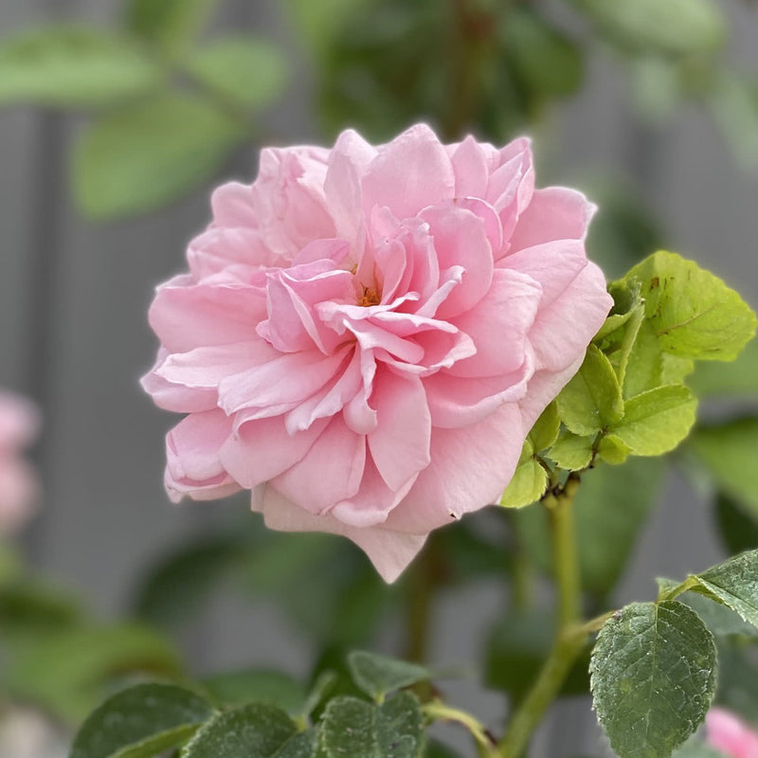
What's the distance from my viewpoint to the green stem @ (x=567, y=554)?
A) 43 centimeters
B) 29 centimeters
B
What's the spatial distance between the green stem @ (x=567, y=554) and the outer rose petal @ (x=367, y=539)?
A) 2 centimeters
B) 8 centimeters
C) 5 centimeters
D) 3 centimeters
C
